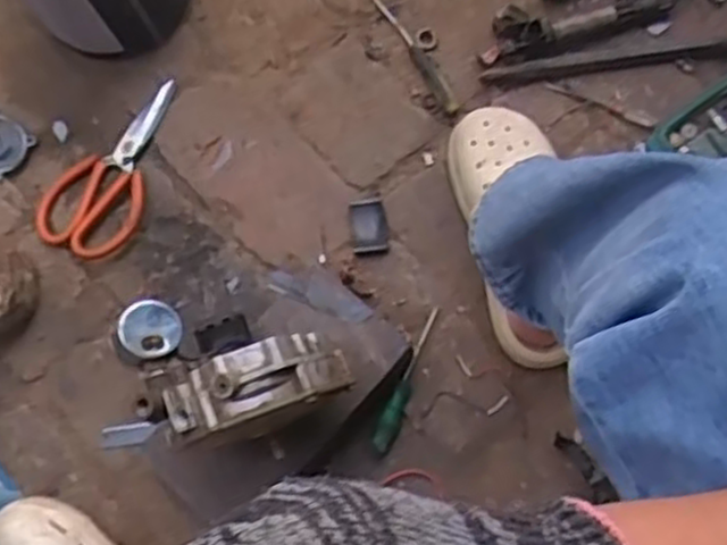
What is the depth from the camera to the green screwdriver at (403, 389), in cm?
79.9
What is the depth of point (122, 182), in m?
0.838
